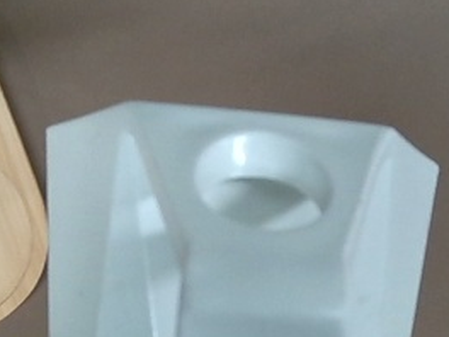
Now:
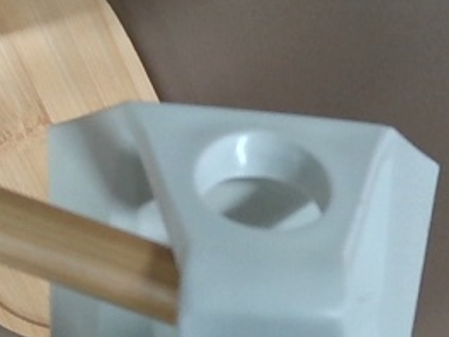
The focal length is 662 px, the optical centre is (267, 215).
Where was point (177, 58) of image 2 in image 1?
[37, 98]
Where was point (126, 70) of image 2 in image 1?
out of view
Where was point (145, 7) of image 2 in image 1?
[12, 52]
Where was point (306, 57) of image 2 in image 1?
hidden
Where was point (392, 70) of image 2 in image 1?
hidden
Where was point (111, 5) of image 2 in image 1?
out of view
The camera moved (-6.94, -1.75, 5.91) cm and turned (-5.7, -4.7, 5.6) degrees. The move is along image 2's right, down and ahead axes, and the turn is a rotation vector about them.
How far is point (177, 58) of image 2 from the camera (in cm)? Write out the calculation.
In image 1: (37, 98)
Lens distortion: small
With the camera's turn undone = (37, 98) rotated by (5.7, 4.7, -5.6) degrees = (79, 53)
Disparity in x = 79 - 177 = -98 px
Pixels from centre = 79 - 267 = -188 px
Depth = (focal length · move right - pixels from centre · move ahead) / disparity = (662 · (-6.94) - (-188) · 5.91) / (-98) = (-4594.28 - (-1111.08)) / (-98) = -3483.2 / (-98) = 35.5 cm
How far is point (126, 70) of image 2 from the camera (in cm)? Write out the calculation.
In image 1: out of view, so can't triangulate
Depth ≈ 33.6 cm
